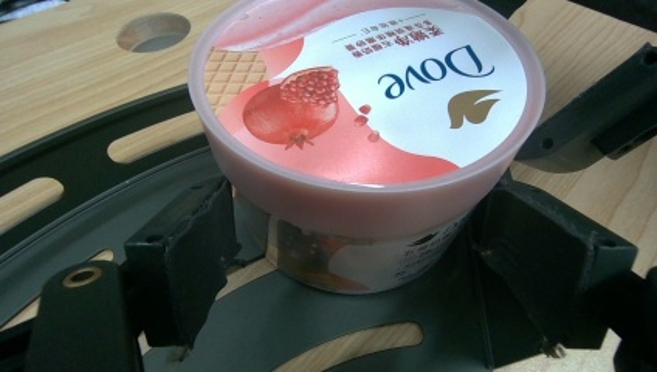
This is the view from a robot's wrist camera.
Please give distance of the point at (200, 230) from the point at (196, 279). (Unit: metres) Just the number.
0.011

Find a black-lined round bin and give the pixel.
no black-lined round bin in this image

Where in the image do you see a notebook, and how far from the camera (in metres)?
not visible

